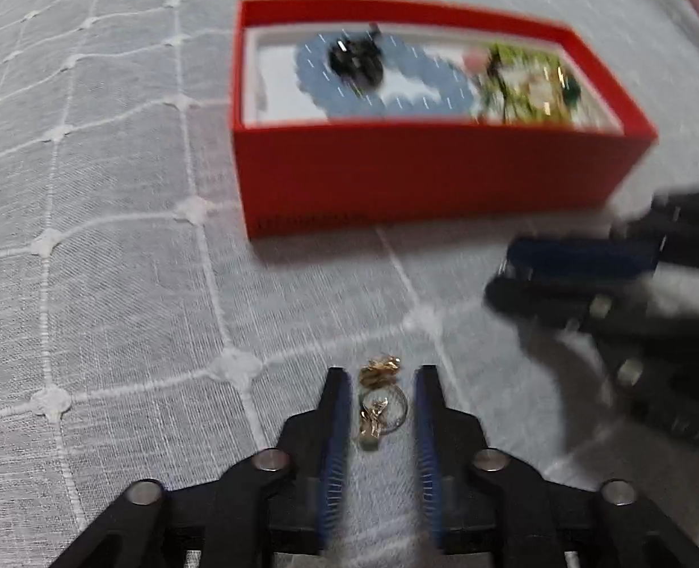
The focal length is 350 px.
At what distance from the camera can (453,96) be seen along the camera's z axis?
0.511 feet

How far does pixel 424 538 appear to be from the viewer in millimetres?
112

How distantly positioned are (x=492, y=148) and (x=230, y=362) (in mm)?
117

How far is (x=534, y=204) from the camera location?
17.5 cm

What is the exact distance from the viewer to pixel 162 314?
138 millimetres

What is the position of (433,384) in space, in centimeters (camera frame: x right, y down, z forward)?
(2.2, 2.7, 10.7)

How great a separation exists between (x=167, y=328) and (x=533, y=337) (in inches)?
5.40

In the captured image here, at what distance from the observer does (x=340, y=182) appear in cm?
14.0

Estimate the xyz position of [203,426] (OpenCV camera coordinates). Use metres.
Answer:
(-0.047, 0.046, 0.123)

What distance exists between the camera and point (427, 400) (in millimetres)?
99

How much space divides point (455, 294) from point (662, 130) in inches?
9.59

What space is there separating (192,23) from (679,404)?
31.9 centimetres

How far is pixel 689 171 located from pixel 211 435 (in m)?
0.327

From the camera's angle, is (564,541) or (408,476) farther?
(408,476)

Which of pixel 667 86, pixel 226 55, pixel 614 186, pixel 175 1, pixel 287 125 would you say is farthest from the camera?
pixel 667 86

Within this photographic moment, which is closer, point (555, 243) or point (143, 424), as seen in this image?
point (143, 424)

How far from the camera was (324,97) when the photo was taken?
146 millimetres

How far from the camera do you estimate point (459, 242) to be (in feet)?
0.553

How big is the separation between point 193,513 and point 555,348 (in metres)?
0.140

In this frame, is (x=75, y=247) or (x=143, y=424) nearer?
(x=143, y=424)

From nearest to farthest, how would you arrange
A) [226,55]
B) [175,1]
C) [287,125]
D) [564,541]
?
1. [564,541]
2. [287,125]
3. [226,55]
4. [175,1]

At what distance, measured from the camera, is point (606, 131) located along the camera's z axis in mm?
133

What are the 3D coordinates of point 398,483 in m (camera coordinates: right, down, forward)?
(0.014, 0.063, 0.121)
